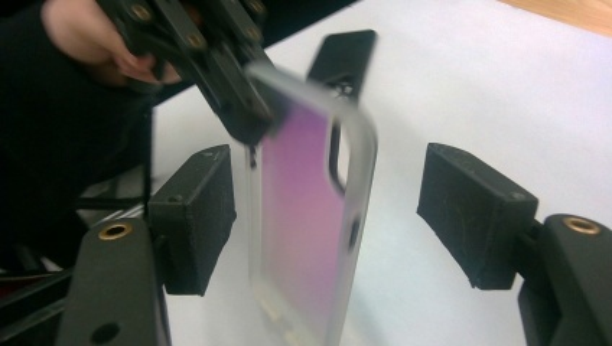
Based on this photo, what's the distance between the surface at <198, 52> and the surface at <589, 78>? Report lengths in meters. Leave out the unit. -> 0.347
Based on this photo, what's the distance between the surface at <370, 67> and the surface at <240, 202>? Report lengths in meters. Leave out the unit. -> 0.232
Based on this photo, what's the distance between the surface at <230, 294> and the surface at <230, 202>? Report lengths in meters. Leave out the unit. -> 0.190
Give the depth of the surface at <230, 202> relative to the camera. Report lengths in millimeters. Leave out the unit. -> 97
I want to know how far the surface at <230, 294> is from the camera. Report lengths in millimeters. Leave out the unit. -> 259
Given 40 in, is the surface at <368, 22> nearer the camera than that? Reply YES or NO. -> YES.
